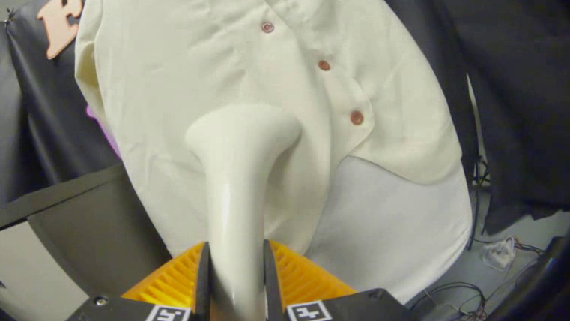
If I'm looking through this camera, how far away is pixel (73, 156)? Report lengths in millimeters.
558 mm

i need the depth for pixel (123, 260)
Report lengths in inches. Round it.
7 in

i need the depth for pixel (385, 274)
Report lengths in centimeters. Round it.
26 cm

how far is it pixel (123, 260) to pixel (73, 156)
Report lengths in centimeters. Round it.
64 cm

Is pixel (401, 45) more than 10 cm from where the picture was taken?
Yes

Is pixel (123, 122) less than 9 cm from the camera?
No

